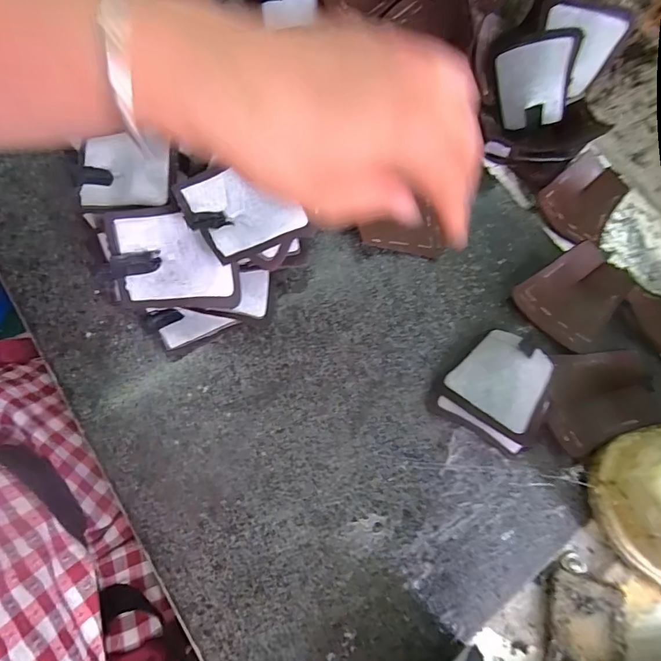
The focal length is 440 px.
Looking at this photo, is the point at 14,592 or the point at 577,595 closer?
the point at 14,592

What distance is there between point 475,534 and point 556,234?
27.3cm

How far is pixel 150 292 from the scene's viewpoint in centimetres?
28.8

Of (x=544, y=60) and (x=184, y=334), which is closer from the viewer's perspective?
(x=184, y=334)

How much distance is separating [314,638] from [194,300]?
23.4cm

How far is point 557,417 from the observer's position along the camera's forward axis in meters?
0.33

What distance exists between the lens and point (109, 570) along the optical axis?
1.045 feet

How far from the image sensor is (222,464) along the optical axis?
30.5 centimetres

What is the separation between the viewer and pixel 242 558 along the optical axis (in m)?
0.29

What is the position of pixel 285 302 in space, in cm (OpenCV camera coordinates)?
(-3.5, -2.2, 34.4)

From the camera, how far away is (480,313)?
35.4cm

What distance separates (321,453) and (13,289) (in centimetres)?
26.3

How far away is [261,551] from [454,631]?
0.448ft

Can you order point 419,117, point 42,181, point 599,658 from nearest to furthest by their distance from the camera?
point 419,117 < point 599,658 < point 42,181

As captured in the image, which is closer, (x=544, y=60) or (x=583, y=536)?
(x=583, y=536)

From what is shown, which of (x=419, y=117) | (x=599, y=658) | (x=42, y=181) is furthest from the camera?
(x=42, y=181)

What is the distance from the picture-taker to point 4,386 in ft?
1.11

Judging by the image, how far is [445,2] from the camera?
35.4 centimetres

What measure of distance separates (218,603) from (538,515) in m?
0.23

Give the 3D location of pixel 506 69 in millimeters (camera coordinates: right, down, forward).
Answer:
(156, -231, 388)

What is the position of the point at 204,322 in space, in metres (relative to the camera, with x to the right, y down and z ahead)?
(-0.095, -0.006, 0.330)

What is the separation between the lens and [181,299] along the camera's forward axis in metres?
0.30

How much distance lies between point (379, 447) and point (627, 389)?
189 mm
